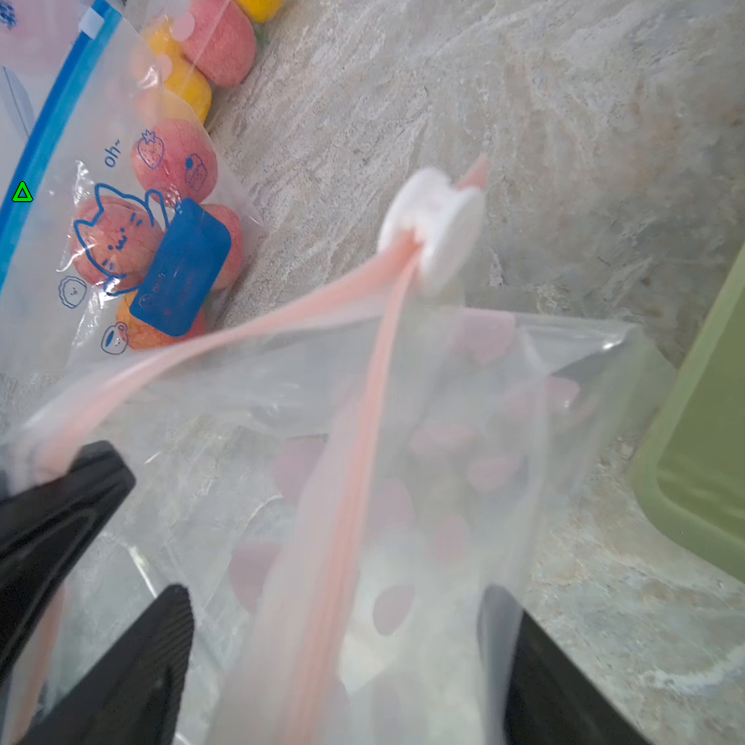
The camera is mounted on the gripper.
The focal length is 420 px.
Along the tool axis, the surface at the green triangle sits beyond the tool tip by 0.217 meters.
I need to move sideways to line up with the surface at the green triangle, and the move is 0.198 meters to the left.
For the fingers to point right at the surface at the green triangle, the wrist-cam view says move up.
